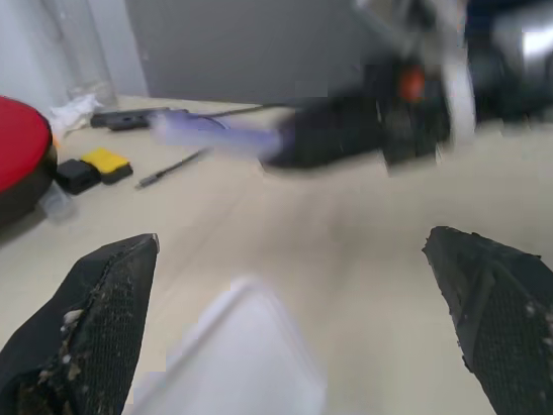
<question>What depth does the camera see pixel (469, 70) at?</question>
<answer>19.7 centimetres</answer>
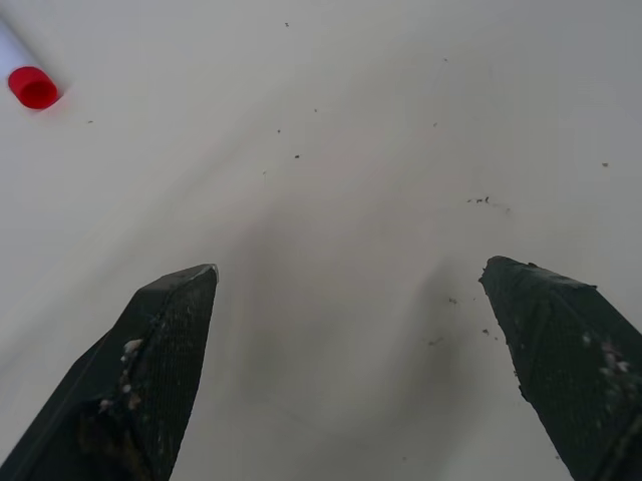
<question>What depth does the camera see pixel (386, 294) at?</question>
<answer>12.8 centimetres</answer>
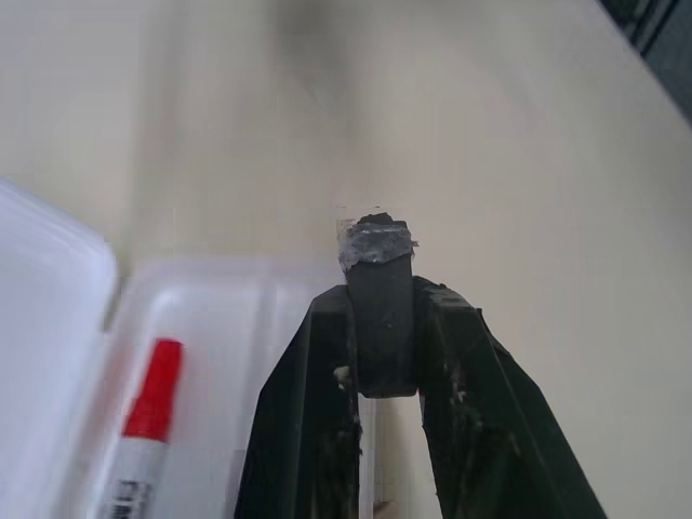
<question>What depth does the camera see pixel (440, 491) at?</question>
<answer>7.5 centimetres</answer>
